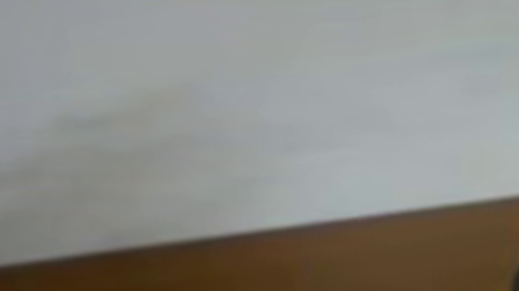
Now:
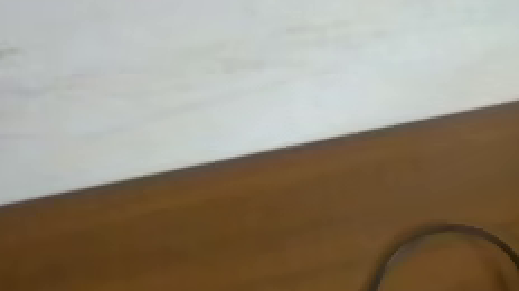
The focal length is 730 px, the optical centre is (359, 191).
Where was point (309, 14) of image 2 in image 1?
[370, 103]
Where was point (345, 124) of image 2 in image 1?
[390, 203]
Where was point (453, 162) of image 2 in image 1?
[489, 246]
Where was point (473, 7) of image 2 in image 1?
out of view
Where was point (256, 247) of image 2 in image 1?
out of view
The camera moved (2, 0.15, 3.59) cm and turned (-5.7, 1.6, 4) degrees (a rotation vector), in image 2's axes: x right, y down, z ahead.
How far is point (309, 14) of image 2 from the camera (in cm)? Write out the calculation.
Same point in image 1: (370, 103)
Lens distortion: small
Without the rotation = (370, 103) rotated by (5.7, -1.6, -4) degrees = (341, 28)
Parallax in x = 341 − 309 = 32 px
Pixels from centre = 341 − 359 = -18 px
Depth = (focal length × move right − pixels from centre × move ahead) ÷ parallax = (730 × 2 − (-18) × 3.59) ÷ 32 = (1460 − (-64.62)) ÷ 32 = 1524.62 ÷ 32 = 47.6 cm
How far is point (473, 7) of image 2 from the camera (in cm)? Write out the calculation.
Same point in image 1: out of view, so can't triangulate
Depth by eye ≈ 50.9 cm
